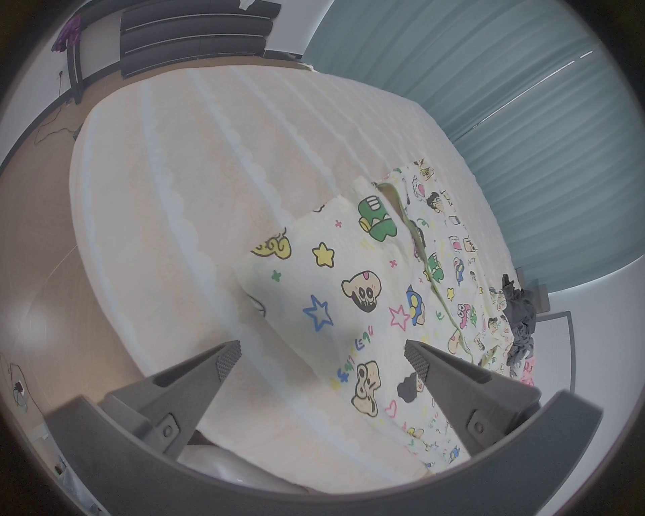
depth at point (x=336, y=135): 23.0 cm
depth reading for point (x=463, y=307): 24.9 cm
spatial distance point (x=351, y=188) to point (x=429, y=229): 15.4 cm
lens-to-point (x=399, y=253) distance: 19.5 cm
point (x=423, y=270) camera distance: 21.4 cm
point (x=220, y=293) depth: 10.6 cm
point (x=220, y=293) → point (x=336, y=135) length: 26.0 cm
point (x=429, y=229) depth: 25.5 cm
